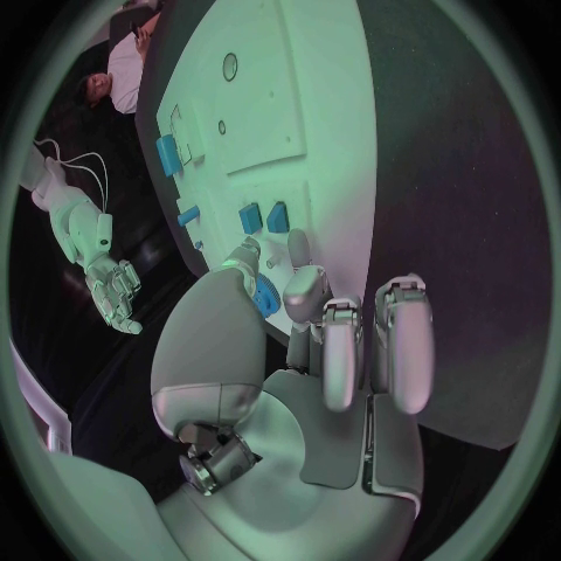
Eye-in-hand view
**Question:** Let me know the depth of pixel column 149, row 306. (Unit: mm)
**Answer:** 1052 millimeters

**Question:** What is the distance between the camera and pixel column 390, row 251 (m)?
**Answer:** 0.105 meters

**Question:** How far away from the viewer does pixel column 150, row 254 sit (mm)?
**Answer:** 1015 millimeters

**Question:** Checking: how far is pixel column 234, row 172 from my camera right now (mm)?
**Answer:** 161 millimeters

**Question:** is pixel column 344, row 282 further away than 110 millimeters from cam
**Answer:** yes

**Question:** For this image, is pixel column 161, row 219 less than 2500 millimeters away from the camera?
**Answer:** yes

